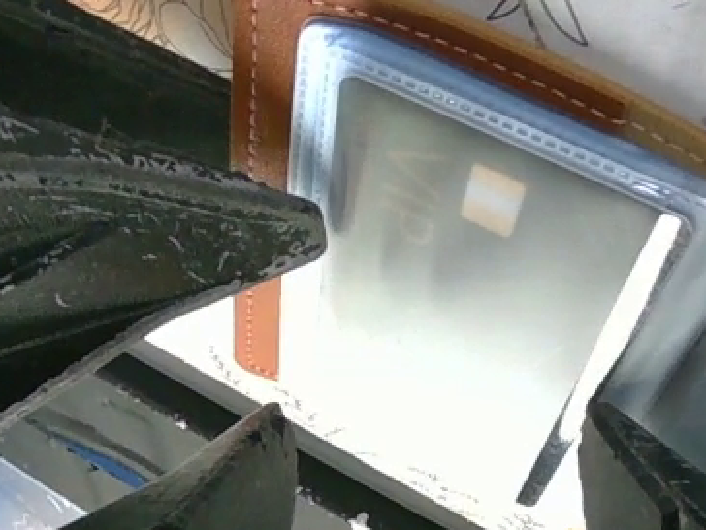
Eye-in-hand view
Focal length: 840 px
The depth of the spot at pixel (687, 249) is 10.8 centimetres.
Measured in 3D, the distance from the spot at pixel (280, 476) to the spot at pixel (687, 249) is 7.2 centimetres.
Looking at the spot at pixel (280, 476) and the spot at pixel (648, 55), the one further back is the spot at pixel (280, 476).
